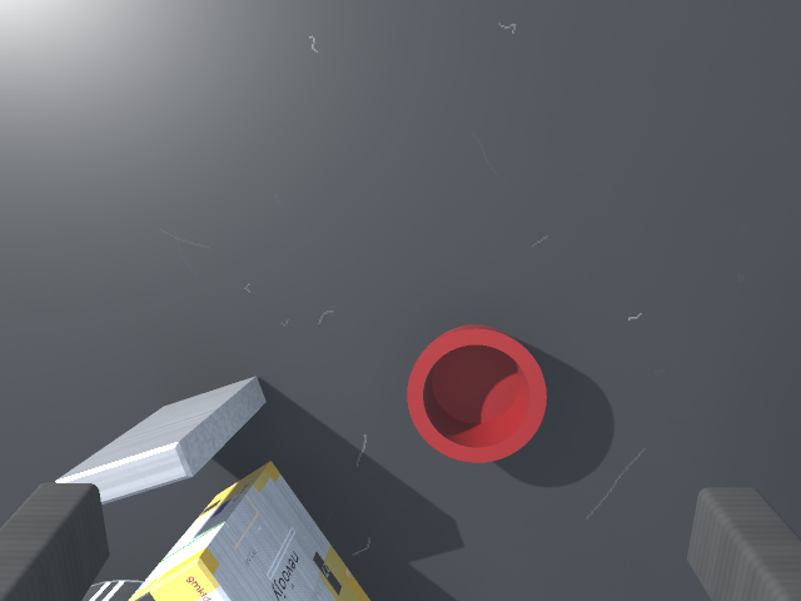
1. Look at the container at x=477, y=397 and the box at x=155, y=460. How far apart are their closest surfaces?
Around 1.6 in
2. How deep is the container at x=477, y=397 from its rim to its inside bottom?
Around 0.5 in
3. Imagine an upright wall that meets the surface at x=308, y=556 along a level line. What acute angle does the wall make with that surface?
Around 0 deg
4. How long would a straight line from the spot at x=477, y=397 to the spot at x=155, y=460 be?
Around 3.2 in
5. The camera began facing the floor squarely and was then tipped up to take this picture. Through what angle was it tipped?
Around 10 deg
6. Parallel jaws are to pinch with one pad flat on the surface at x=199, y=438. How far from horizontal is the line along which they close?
Around 0 deg
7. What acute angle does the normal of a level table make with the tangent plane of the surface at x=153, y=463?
Around 90 deg
